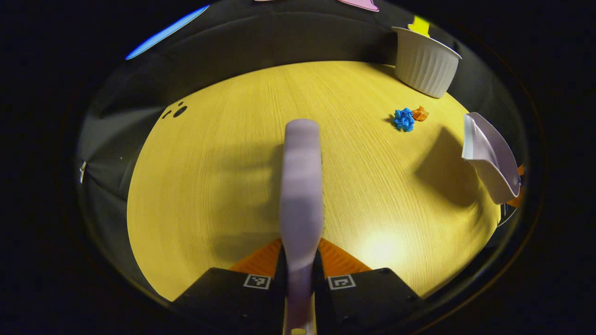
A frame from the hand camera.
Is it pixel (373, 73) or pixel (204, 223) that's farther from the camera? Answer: Pixel (373, 73).
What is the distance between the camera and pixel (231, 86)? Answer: Approximately 33.6 centimetres.
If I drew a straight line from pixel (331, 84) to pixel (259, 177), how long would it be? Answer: Approximately 28.4 centimetres.
